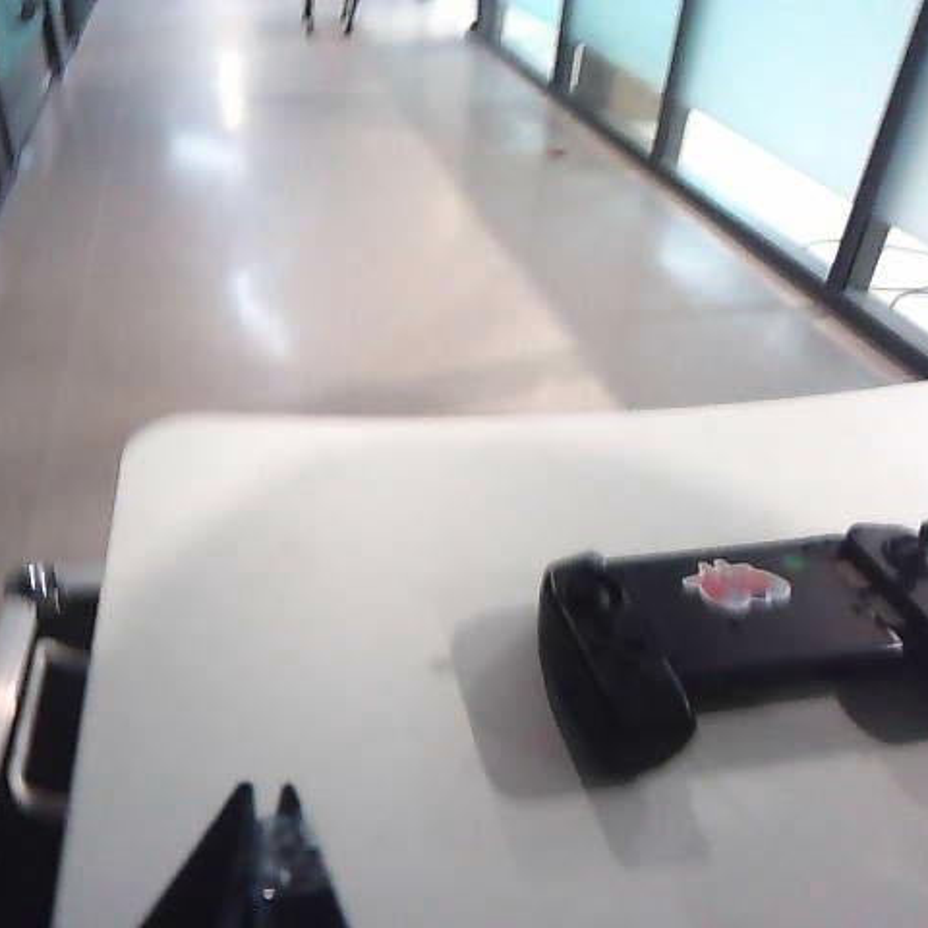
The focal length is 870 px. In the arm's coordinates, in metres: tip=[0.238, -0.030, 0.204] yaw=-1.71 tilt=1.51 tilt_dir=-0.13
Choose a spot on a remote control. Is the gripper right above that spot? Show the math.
Remote control: at (749, 631)
Going straight down, the gripper lands: below the picture
Gap right in the picture ≈ 0.185 m
Gap up in the picture ≈ 0.254 m
Picture right, in the arm's axes = (cos(yaw), sin(yaw)) = (cos(-1.71), sin(-1.71)) = (-0.139, -0.990)
Picture up, in the arm's axes = (-sin(yaw), cos(yaw)) = (0.990, -0.139)
Move = gap right × picture right + gap up × picture up = 0.185 × (-0.139, -0.990) + 0.254 × (0.990, -0.139) = (0.226, -0.218) m
Goal = tip + move = (0.238, -0.030) + (0.226, -0.218) = (0.464, -0.248) m
Length of the move = √(0.226² + (-0.218)²) = 0.314 m
Lined up (within 0.02 m)? 0.314 ≥ 0.02, so no
